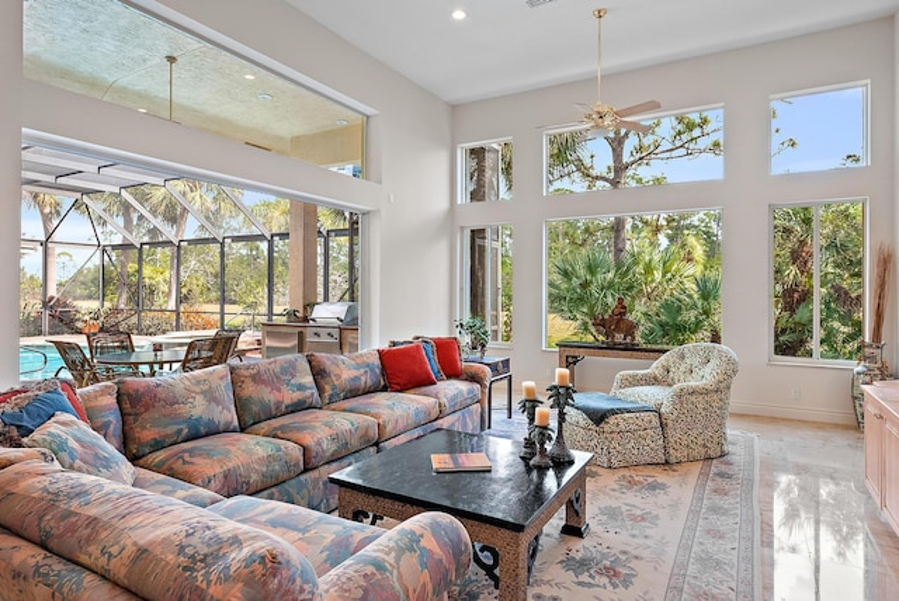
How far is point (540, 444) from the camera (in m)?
2.604
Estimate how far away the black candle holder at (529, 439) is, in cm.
271.8
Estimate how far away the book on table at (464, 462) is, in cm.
259.8
